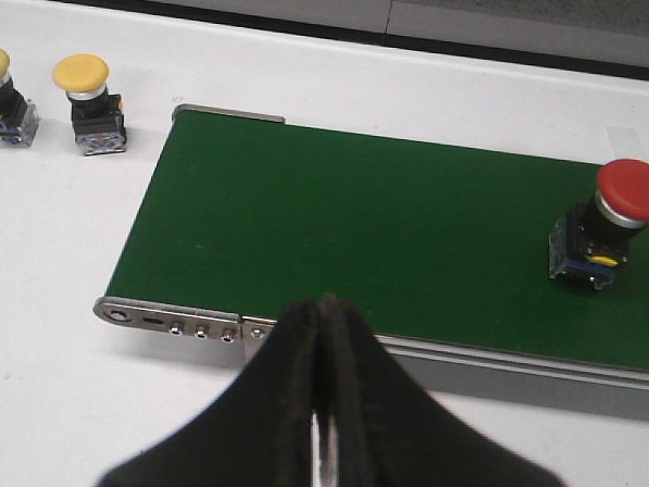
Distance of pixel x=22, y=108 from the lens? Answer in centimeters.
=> Depth: 41.3 centimeters.
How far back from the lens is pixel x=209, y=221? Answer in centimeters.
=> The depth is 32.6 centimeters.
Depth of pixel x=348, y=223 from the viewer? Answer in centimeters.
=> It's about 33.3 centimeters away.
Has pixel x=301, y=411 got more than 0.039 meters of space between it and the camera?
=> Yes
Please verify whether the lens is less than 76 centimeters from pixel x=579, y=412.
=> Yes
